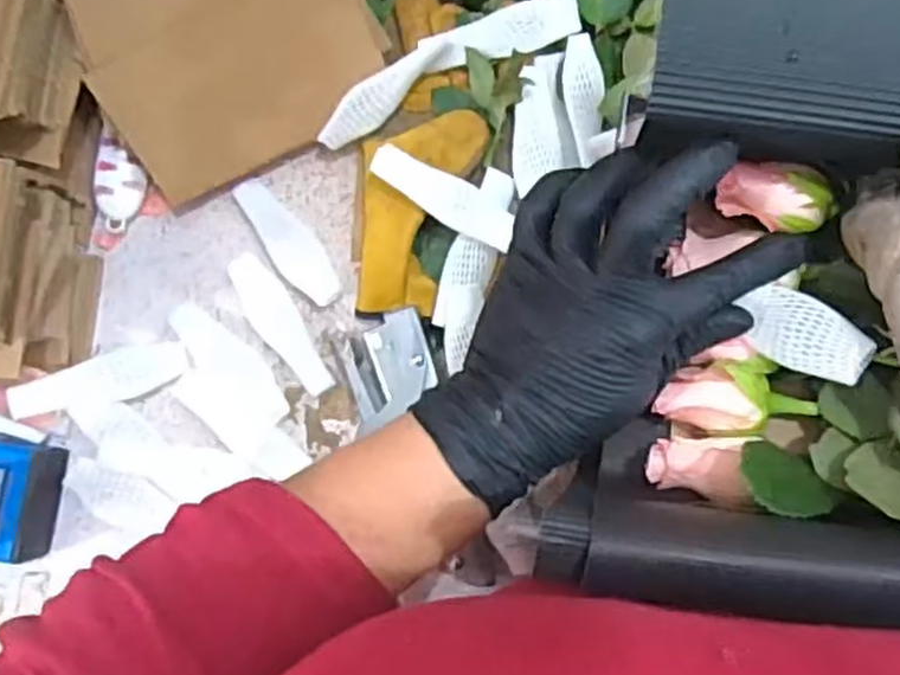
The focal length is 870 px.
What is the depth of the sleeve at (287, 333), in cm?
48.6
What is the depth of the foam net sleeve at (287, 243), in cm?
49.0
